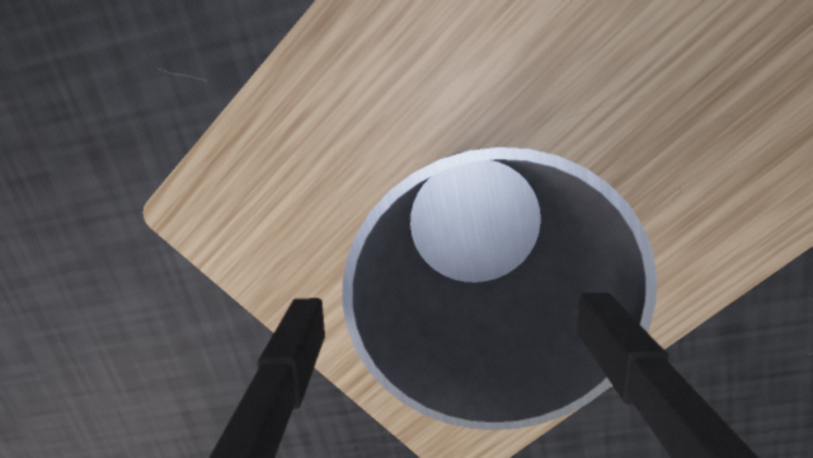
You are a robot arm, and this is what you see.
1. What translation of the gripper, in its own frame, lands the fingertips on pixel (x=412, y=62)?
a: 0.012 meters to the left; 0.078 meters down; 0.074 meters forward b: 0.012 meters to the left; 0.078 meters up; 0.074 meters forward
b
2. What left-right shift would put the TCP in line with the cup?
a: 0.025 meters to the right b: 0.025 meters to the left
a
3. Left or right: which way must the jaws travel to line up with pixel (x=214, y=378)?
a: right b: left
b
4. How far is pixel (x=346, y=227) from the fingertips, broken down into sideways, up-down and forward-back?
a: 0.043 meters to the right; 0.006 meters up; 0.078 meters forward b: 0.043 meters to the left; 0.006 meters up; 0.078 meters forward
b
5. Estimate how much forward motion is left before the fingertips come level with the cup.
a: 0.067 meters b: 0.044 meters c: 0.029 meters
a
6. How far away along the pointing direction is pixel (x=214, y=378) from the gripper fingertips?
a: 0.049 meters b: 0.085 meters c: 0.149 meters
b
